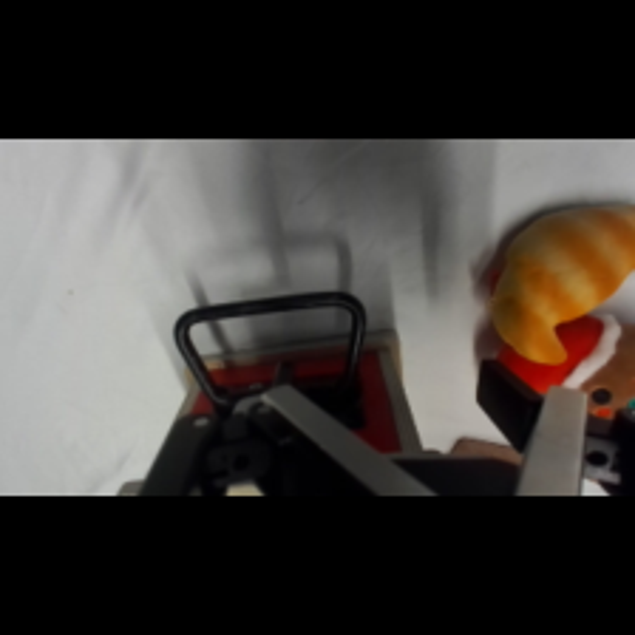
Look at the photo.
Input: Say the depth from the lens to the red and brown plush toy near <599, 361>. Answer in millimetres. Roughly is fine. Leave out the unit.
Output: 195
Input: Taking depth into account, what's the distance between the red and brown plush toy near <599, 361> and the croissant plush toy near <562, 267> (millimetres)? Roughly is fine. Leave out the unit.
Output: 61
